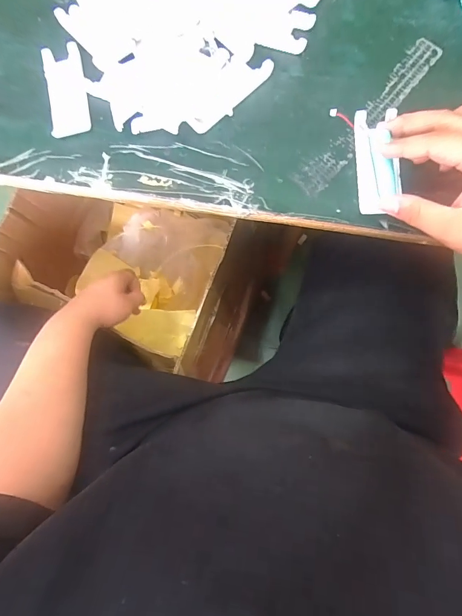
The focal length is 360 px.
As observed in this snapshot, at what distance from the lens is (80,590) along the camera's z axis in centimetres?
20.0

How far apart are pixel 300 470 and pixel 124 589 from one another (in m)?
0.146

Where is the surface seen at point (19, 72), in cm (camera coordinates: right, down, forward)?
(-23.3, -25.9, 39.8)

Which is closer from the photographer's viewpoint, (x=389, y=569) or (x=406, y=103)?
(x=389, y=569)

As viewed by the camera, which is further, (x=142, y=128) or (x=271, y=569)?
(x=142, y=128)

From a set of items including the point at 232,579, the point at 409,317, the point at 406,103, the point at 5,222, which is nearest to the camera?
the point at 232,579

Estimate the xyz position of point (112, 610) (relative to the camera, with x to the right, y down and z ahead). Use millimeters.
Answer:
(-63, 160, 192)

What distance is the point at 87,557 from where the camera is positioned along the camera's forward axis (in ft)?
0.715

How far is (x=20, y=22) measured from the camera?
1.312 ft

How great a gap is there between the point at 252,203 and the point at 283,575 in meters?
0.303

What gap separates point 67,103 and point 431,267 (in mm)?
472

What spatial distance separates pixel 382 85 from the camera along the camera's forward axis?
0.372 m

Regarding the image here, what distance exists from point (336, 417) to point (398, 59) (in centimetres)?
37.1

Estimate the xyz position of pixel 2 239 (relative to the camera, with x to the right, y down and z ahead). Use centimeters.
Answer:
(-38.1, -11.3, 60.2)

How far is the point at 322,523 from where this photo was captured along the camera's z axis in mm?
239

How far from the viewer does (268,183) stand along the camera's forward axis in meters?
0.364

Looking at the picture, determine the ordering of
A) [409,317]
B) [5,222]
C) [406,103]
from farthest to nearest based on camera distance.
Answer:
[5,222] → [409,317] → [406,103]

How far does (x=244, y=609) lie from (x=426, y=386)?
326 mm

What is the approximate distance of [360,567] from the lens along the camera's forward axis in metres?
0.211

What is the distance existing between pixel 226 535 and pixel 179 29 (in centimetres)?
46.2

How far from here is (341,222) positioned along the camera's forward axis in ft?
1.166

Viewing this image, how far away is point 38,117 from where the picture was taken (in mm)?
388
